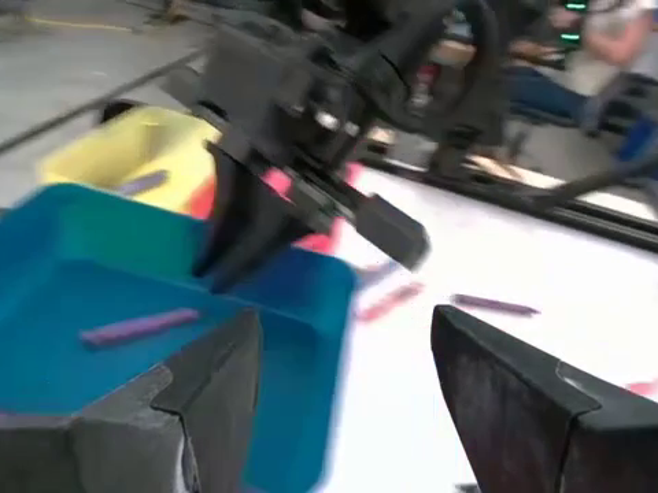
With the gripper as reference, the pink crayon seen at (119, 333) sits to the left.
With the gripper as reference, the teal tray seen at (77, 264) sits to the left.
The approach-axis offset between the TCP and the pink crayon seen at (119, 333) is 20 cm.
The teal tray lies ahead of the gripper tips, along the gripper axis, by 27 cm.
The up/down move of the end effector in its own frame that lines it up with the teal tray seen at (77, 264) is 9 cm down.
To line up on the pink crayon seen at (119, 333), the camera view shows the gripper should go down.
